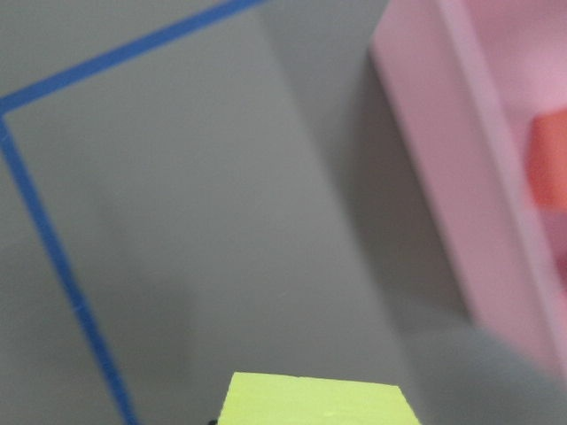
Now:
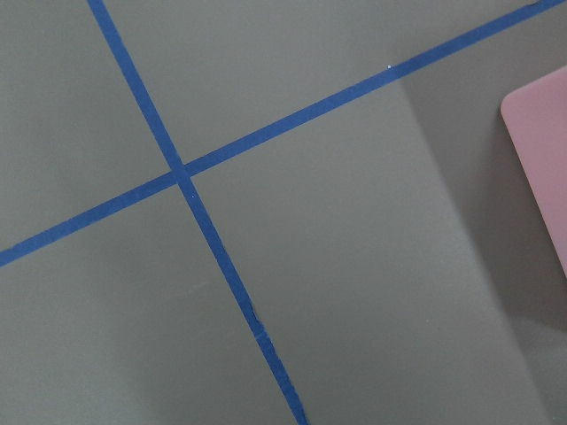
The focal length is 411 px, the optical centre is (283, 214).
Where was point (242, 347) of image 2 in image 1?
[67, 320]
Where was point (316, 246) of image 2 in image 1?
[158, 201]
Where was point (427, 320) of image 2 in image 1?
[292, 292]
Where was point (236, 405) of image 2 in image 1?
[60, 391]
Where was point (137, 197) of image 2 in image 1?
out of view
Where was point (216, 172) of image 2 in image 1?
[37, 111]
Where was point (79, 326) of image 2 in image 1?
out of view
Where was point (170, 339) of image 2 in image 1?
out of view
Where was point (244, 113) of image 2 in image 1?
[72, 45]
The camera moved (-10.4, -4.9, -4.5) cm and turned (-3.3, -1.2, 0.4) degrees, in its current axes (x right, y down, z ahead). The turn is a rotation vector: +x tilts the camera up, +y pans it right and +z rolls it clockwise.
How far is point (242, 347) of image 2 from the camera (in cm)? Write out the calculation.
Same point in image 1: (67, 320)
Lens distortion: small
With the camera's turn undone = (67, 320) rotated by (3.3, 1.2, -0.4) degrees = (81, 296)
Parallax in x = 81 - 242 = -161 px
Pixels from centre = 81 - 283 = -202 px
Depth = (focal length × move right - pixels from centre × move ahead) / parallax = (411 × (-10.4) - (-202) × (-4.5)) / (-161) = (-4274.4 - 909) / (-161) = -5183.4 / (-161) = 32.2 cm
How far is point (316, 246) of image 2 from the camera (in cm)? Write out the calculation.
Same point in image 1: (158, 201)
Lens distortion: small
With the camera's turn undone = (158, 201) rotated by (3.3, 1.2, -0.4) degrees = (167, 178)
Parallax in x = 167 - 316 = -149 px
Pixels from centre = 167 - 283 = -116 px
Depth = (focal length × move right - pixels from centre × move ahead) / parallax = (411 × (-10.4) - (-116) × (-4.5)) / (-149) = (-4274.4 - 522) / (-149) = -4796.4 / (-149) = 32.2 cm
